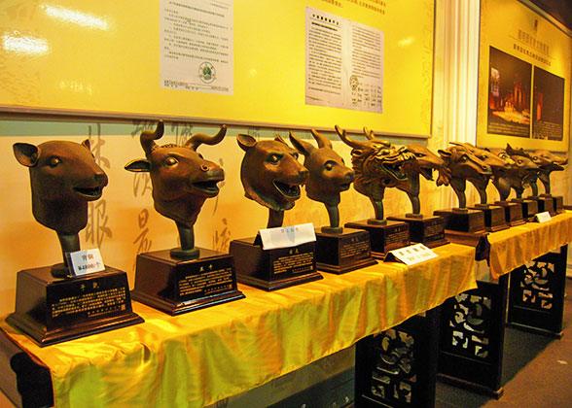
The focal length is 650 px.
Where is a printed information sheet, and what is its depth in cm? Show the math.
Location: (342, 63)
Edges: (318, 10), (366, 111)
Span in pixels = √((366 − 318)² + (111 − 10)²) = 112 px
True span ≈ 39.9 cm
Depth = focal length × true span ÷ span in pixels = 650 × 39.9 ÷ 112 = 231.6 cm
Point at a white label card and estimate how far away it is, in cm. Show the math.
Location: (287, 236)
Edges: (262, 240), (314, 232)
Span in pixels = √((314 − 262)² + (240 − 232)²) = 53 px
True span ≈ 13.1 cm
Depth = focal length × true span ÷ span in pixels = 650 × 13.1 ÷ 53 = 160.7 cm
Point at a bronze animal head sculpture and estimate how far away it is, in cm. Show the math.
Location: (180, 181)
Edges: (161, 120), (192, 257)
Span in pixels = √((192 − 161)² + (257 − 120)²) = 140 px
True span ≈ 31.5 cm
Depth = focal length × true span ÷ span in pixels = 650 × 31.5 ÷ 140 = 146.2 cm
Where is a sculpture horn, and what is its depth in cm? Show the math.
Location: (206, 139)
Edges: (185, 146), (226, 132)
Span in pixels = √((226 − 185)² + (146 − 132)²) = 43 px
True span ≈ 10.2 cm
Depth = focal length × true span ÷ span in pixels = 650 × 10.2 ÷ 43 = 154.2 cm
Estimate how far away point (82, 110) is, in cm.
160.5
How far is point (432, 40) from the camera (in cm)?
283.0
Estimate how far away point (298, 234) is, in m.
1.628
